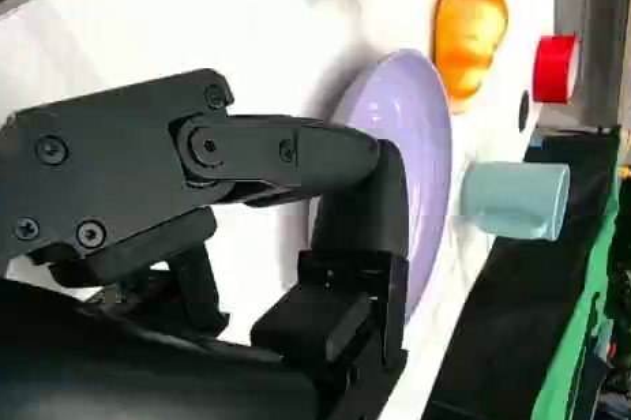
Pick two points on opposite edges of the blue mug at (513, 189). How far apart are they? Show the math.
Actual size ≈ 7.9 cm
Edge pixels: (511, 237), (515, 162)
Apparent size = √((515 − 511)² + (237 − 162)²) = 75 px
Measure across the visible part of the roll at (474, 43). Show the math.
Actual size ≈ 5.3 cm
Edge pixels: (432, 40), (499, 46)
Apparent size = √((499 − 432)² + (46 − 40)²) = 67 px
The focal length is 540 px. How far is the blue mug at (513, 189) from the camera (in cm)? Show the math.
Depth = focal length × actual size / apparent size = 540 × 7.9 / 75 = 56.9 cm
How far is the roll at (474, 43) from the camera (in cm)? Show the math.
Depth = focal length × actual size / apparent size = 540 × 5.3 / 67 = 42.7 cm
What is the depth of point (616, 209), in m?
1.115
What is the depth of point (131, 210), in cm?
7.7
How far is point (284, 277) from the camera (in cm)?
30.2
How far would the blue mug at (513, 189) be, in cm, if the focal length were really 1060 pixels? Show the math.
Depth = focal length × actual size / apparent size = 1060 × 7.9 / 75 = 111.7 cm
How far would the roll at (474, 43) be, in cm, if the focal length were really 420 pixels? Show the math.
Depth = focal length × actual size / apparent size = 420 × 5.3 / 67 = 33.2 cm
